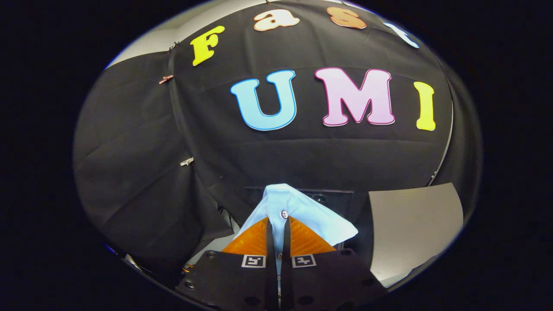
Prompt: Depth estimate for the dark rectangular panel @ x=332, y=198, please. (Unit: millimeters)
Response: 392 mm.

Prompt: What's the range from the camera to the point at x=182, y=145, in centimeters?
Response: 75.9 cm.

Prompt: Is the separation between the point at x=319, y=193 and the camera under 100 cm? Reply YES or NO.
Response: YES.

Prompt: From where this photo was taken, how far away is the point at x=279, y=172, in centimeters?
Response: 80.9 cm.

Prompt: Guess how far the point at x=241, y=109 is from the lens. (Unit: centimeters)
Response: 64.7 cm.

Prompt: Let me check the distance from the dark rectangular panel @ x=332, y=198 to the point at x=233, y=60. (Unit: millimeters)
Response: 817 mm.

